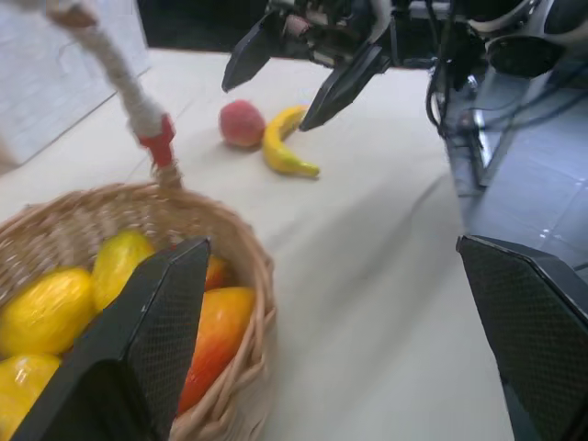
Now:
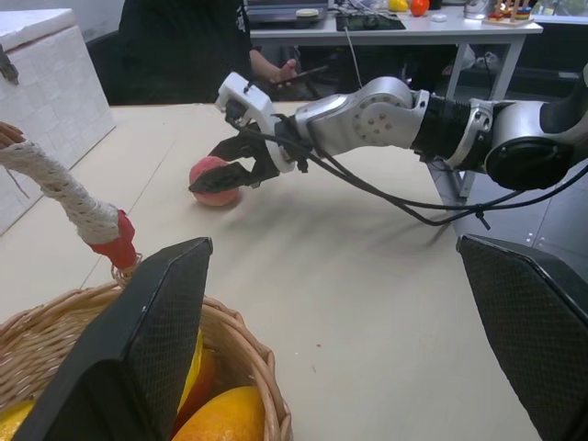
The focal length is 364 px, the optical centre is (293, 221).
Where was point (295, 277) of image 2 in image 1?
[308, 216]
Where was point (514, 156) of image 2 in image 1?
moved
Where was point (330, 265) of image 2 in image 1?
[342, 210]
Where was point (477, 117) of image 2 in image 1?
moved
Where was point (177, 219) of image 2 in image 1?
[204, 154]
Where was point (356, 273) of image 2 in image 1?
[366, 220]
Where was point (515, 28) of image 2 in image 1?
hidden
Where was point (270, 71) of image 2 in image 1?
hidden
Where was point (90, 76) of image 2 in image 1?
[133, 11]
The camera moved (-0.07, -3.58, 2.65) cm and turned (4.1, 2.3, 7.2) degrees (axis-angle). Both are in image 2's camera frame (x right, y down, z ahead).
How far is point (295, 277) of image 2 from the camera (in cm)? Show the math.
Same point in image 1: (308, 216)
Lens distortion: small
Corrected for the turn = (308, 216) rotated by (-4.1, -2.3, -7.2) degrees = (294, 241)
Shift in y = 241 − 277 = -36 px
Pixels from centre = 241 − 221 = 20 px
Depth = (focal length × move down − pixels from centre × move ahead) / shift = (364 × (-3.58) − 20 × 2.65) / (-36) = (-1303.12 − 53) / (-36) = -1356.12 / (-36) = 37.7 cm
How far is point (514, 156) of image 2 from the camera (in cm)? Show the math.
Same point in image 1: it moved, so can't triangulate
Estimated depth ≈ 32.4 cm
